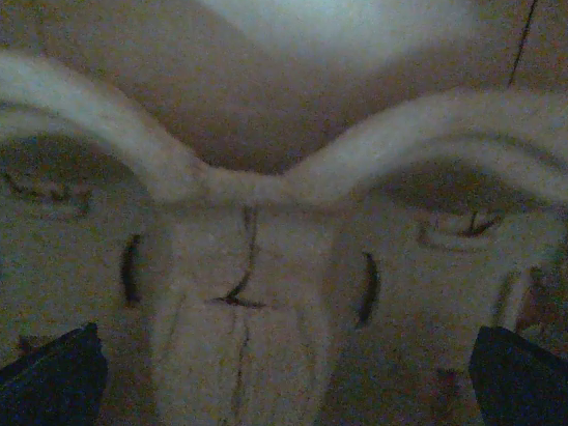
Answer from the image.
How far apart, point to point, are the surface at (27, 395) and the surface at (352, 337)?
0.085 metres
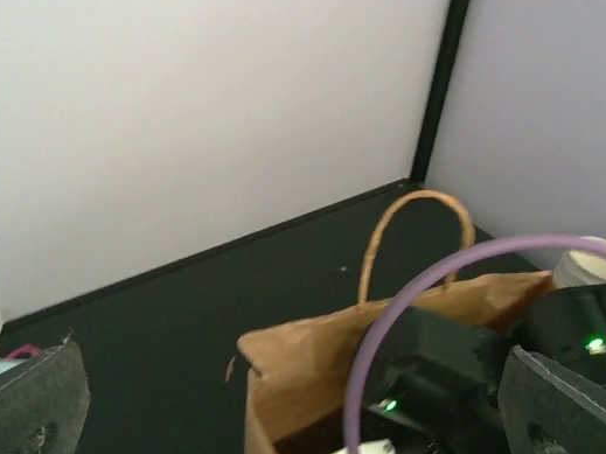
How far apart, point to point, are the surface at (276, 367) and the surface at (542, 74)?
0.715 metres
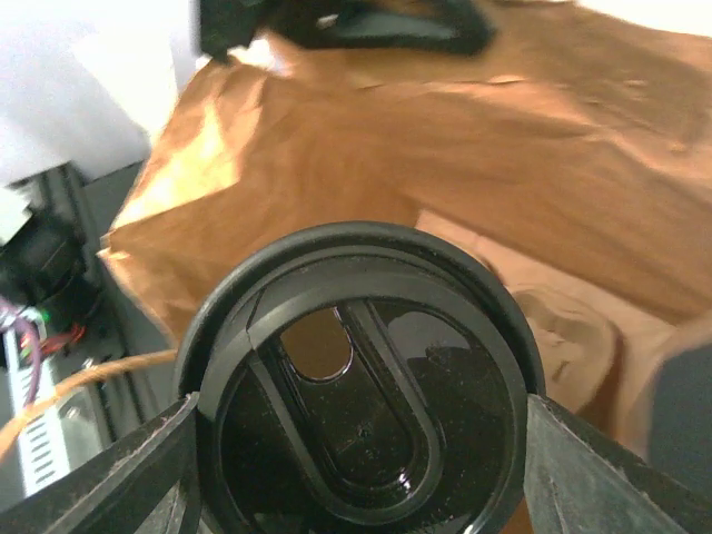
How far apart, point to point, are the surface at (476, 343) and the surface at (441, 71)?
0.145 metres
